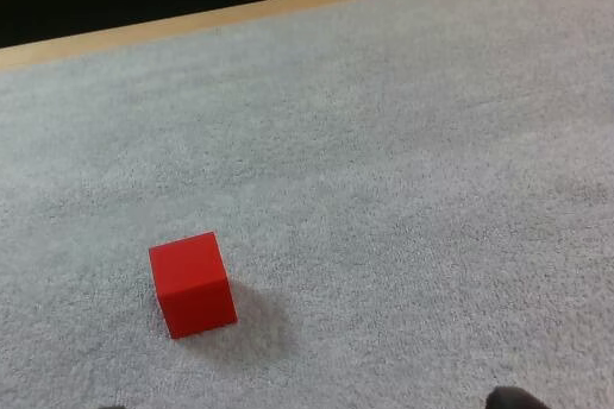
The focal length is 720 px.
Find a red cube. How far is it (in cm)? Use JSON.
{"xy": [187, 266], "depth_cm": 38.8}
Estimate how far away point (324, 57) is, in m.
0.60
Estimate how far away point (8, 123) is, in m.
0.58
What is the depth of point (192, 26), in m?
0.67
